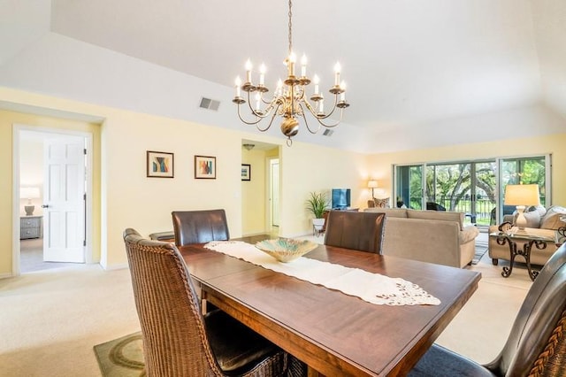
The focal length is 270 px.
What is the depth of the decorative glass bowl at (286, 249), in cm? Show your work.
Opposite edges: (255, 244), (311, 250)
Real span ≈ 34.2 cm
Span in the image = √((311 - 255)² + (250 - 244)²) = 56 px
Distance = focal length · real span / span in the image = 270 · 34.2 / 56 = 164.9 cm
